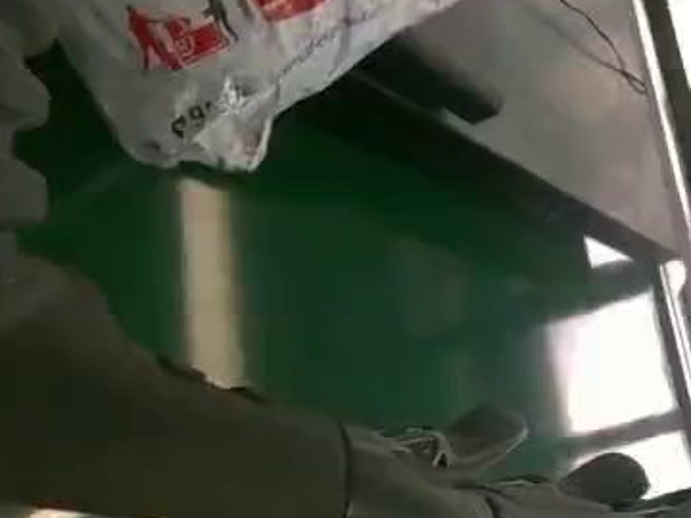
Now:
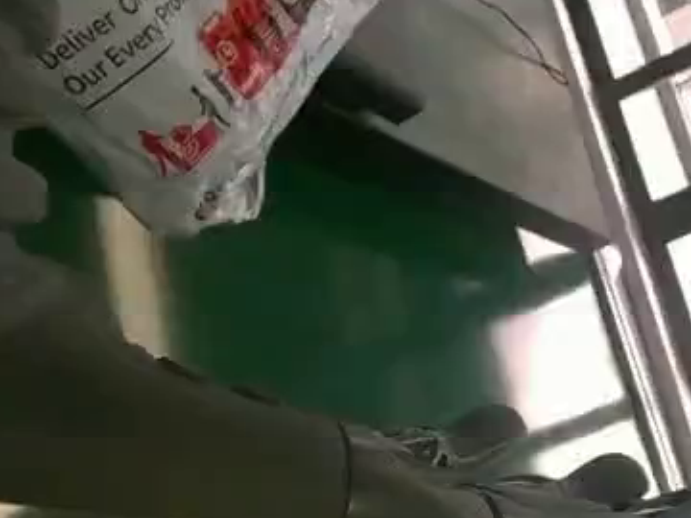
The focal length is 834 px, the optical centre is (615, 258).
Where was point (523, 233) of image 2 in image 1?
[589, 241]
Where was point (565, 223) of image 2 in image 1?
[631, 234]
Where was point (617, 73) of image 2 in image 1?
out of view
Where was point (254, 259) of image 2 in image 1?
[323, 250]
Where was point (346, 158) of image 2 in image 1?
[420, 154]
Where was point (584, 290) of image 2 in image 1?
[644, 302]
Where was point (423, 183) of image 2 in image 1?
[493, 184]
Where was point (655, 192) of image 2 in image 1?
out of view
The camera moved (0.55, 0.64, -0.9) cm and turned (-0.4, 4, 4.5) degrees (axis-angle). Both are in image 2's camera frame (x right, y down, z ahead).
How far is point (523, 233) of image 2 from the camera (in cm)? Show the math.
In image 1: (589, 241)
Lens distortion: small
Corrected for the turn = (589, 241) rotated by (0.4, -4, -4.5) degrees = (529, 239)
Disparity in x = 529 - 523 = 6 px, too small to triangulate
Depth ≈ 84.0 cm
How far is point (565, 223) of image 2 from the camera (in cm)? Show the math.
In image 1: (631, 234)
Lens distortion: small
Corrected for the turn = (631, 234) rotated by (0.4, -4, -4.5) degrees = (571, 229)
Disparity in x = 571 - 565 = 6 px, too small to triangulate
Depth ≈ 83.7 cm
